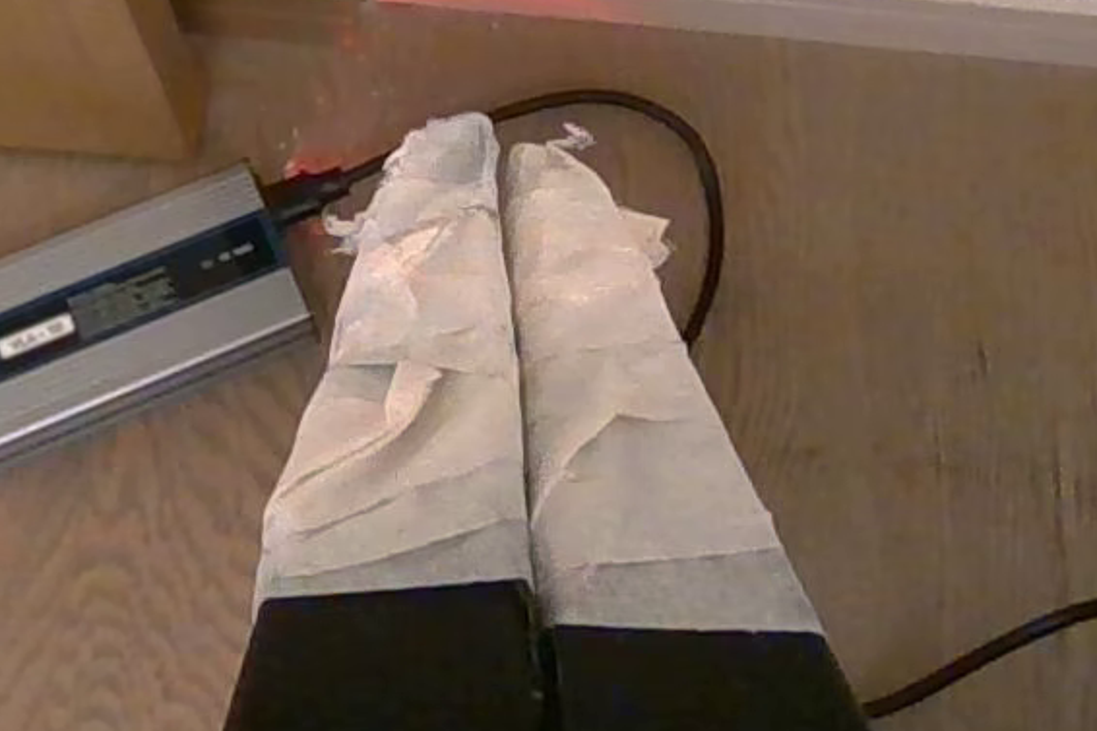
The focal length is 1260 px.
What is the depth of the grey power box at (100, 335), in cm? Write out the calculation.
Real size ≈ 11.0 cm
Opposite edges: (60, 235), (131, 413)
Size in the image = √((131 − 60)² + (413 − 235)²) = 192 px
Distance = focal length × real size ÷ size in the image = 1260 × 11.0 ÷ 192 = 72.2 cm
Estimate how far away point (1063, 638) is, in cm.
67.9
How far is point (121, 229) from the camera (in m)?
0.723
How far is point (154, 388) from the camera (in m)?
0.707
